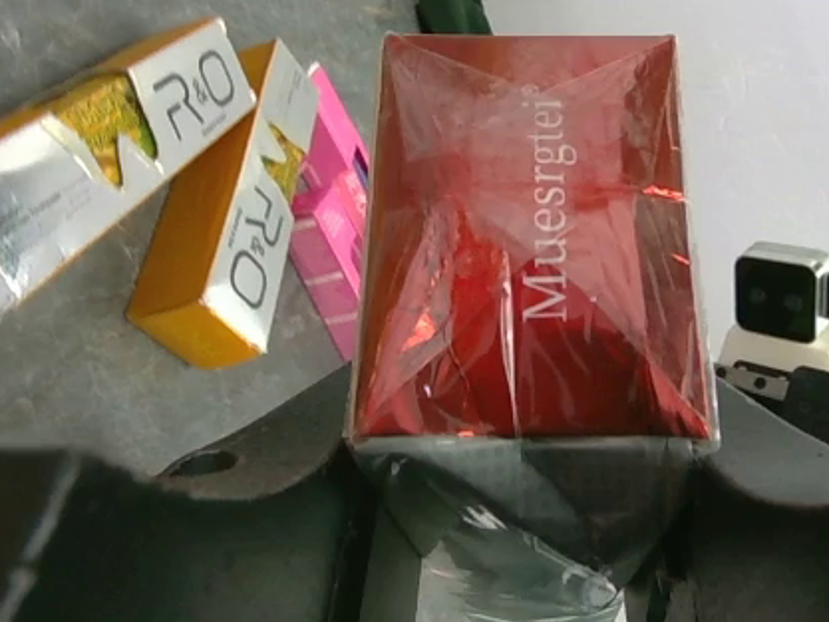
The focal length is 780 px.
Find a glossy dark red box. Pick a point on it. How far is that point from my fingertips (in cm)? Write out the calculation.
Where the fingertips would meet: pixel (521, 311), depth ≈ 14.9 cm
Glossy dark red box: pixel (529, 285), depth ≈ 8.1 cm
Ahead = object depth - fingertip depth = 8.1 - 14.9 = -6.8 cm
Right of the fingertips ≈ 0.2 cm
Down from the fingertips ≈ -1.1 cm
Total distance = √(ahead² + right² + down²) = √((-6.8)² + 0.2² + (-1.1)²) = 6.9 cm
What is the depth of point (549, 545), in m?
0.10
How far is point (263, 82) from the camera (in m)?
0.42
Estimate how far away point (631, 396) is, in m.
0.08
